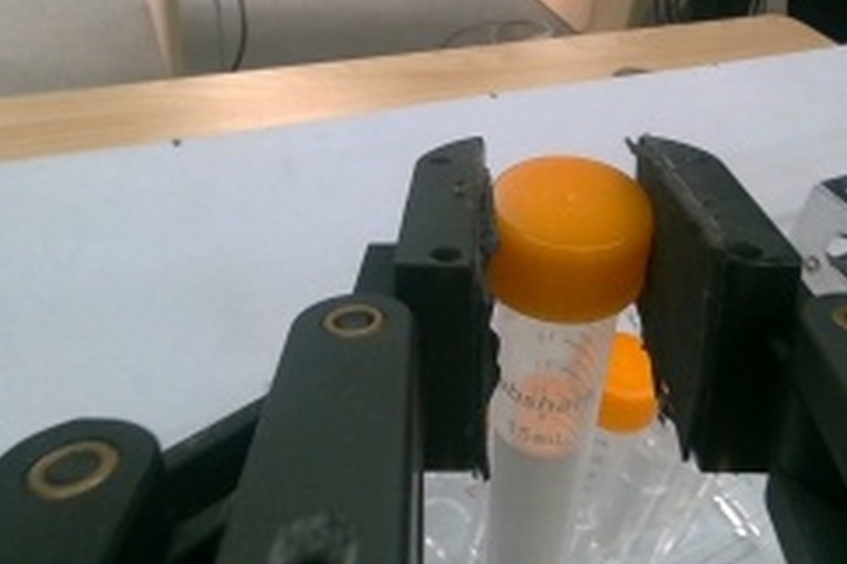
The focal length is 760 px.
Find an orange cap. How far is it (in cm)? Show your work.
Pixel: (628, 404)
Edges: (628, 334), (628, 432)
Span in the image = 432 - 334 = 98 px
Actual span ~ 2.2 cm
Distance from the camera = focal length * actual span / span in the image = 760 * 2.2 / 98 = 17.1 cm
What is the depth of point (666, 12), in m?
1.957
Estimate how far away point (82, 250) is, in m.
0.339
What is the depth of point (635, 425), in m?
0.165
